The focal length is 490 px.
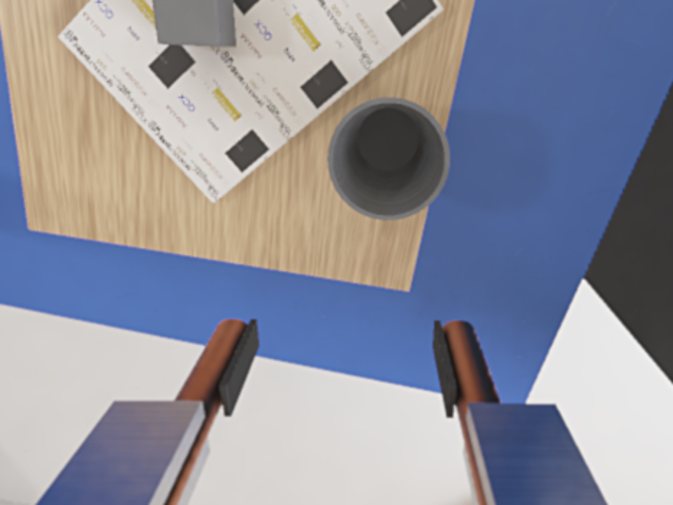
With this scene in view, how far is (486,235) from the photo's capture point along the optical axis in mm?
379

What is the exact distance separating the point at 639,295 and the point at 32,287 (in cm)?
71.6

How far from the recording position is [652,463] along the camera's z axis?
1538mm

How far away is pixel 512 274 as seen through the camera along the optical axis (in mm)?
389

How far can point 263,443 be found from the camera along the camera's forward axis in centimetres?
164.6

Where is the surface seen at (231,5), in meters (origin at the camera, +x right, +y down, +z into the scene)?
(-0.064, -0.153, 0.321)

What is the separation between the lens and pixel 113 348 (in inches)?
60.96

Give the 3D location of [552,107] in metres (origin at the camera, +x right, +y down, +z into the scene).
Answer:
(0.152, -0.100, 0.339)

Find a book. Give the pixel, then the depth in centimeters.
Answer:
[281, 52], 33.5 centimeters

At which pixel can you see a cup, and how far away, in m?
[388, 159], 0.360 m

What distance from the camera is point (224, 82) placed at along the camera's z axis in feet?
1.134

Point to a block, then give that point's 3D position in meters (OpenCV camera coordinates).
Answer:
(192, 9), at (-0.081, -0.138, 0.296)

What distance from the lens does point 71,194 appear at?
398 millimetres

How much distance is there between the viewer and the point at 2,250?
1.389 feet
